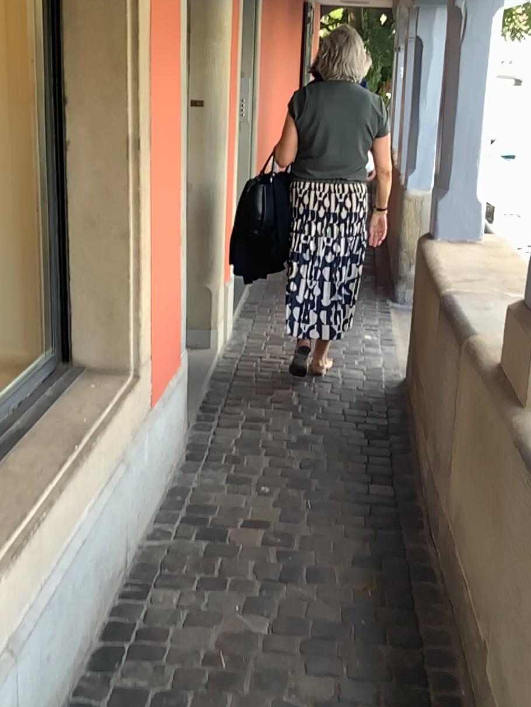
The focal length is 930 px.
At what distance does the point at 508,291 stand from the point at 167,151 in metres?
1.23

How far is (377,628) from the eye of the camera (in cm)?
253

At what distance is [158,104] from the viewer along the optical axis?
9.65 ft

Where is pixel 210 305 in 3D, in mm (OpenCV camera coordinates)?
(-239, -213, 4106)

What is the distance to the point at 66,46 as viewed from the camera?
2552 millimetres

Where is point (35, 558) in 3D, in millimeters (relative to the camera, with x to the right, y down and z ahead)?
(-478, 427, 1963)

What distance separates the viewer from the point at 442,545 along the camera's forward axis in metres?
2.93

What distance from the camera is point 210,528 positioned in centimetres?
303

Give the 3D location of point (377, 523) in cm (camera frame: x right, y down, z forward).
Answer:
(37, 57, 312)

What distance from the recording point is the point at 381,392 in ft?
14.5

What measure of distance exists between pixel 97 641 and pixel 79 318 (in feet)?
3.02

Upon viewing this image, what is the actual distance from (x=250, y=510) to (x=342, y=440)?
76cm

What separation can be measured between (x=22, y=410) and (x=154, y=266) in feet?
2.59

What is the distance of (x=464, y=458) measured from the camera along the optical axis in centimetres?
260

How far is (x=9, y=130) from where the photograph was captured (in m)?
2.64

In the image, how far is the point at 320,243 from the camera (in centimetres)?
429

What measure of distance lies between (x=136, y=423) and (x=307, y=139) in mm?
1913
